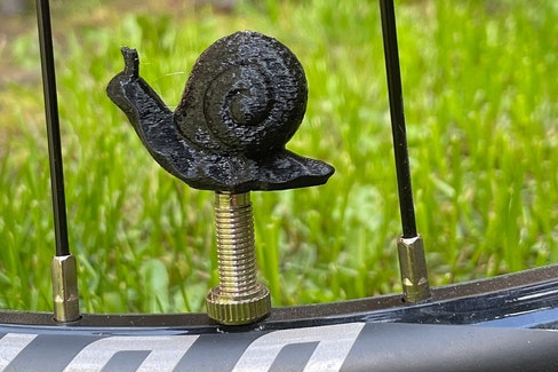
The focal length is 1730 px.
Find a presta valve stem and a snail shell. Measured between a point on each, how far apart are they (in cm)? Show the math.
Presta valve stem: pixel (236, 264), depth ≈ 28.6 cm
Snail shell: pixel (242, 96), depth ≈ 27.1 cm
Gap across the image ≈ 2.6 cm
Depth gap = 28.6 − 27.1 = 1.5 cm
Straight-line distance = √(gap across the image² + depth gap²) = √(2.6² + 1.5²) = 3.0 cm
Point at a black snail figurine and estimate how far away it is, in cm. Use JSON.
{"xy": [226, 118], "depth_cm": 27.3}
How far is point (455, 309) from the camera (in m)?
0.277
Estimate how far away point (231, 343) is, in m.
0.275
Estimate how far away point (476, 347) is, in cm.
26.9
